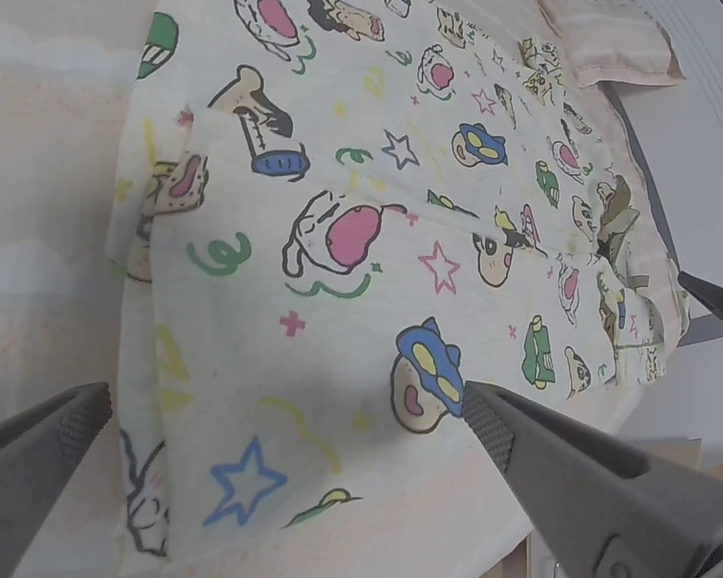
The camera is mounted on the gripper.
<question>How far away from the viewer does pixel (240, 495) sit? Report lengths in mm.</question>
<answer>97 millimeters</answer>
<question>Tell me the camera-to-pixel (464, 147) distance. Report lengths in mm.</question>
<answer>235 millimeters</answer>
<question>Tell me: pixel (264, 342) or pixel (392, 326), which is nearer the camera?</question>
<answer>pixel (264, 342)</answer>
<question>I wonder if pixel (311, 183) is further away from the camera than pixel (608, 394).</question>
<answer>no</answer>
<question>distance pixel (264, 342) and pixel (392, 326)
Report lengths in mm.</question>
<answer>54 millimeters</answer>
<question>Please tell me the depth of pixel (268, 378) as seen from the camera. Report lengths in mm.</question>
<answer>112 millimeters</answer>
